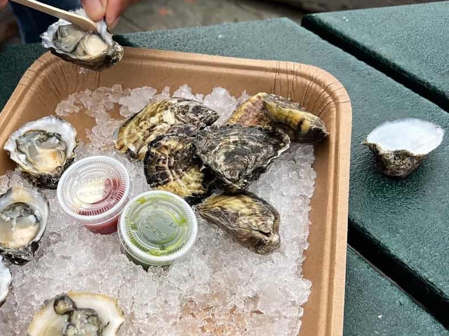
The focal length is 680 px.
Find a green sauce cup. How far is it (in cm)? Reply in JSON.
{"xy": [157, 229], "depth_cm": 40.3}
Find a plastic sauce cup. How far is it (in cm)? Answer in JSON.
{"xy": [95, 192], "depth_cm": 42.4}
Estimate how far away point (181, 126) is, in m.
0.438
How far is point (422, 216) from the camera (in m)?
0.425
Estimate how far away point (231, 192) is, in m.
0.413
